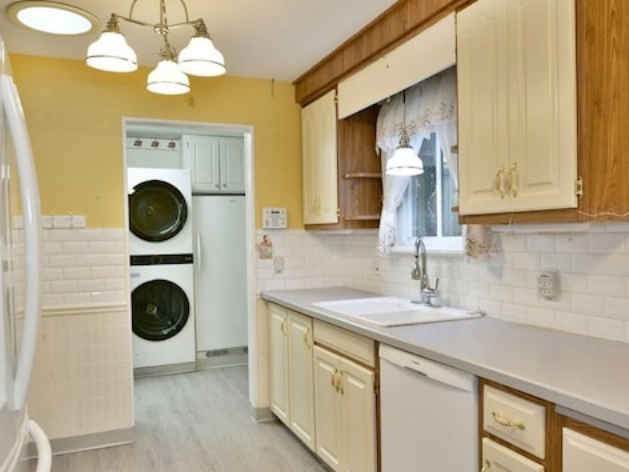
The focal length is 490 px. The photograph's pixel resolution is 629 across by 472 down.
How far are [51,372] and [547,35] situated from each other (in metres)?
3.21

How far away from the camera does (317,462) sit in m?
2.86

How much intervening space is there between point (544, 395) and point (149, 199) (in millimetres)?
4076

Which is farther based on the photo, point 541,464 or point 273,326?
point 273,326

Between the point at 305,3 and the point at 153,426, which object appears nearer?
the point at 305,3

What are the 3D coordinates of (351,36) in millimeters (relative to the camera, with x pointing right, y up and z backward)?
(209, 1125, -2808)

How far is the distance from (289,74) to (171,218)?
76.6 inches

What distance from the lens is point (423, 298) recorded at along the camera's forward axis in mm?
2634

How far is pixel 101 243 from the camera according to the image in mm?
3194

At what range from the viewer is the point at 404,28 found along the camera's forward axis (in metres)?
2.34

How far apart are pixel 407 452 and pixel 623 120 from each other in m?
1.39

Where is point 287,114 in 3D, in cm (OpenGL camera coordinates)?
(-20, 90, -367)

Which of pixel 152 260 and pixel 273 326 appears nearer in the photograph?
pixel 273 326

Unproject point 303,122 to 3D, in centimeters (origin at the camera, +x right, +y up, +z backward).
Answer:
(-8, 84, -366)

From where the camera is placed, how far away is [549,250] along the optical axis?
190cm

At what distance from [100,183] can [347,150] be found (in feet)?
5.21

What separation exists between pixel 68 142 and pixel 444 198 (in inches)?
91.6

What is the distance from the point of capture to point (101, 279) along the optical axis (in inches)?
126

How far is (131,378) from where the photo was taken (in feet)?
10.8

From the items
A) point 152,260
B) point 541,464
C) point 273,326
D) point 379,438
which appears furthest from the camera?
point 152,260

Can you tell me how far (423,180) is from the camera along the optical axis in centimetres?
288

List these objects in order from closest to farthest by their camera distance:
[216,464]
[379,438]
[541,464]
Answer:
[541,464] < [379,438] < [216,464]

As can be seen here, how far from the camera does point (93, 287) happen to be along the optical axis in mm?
3184
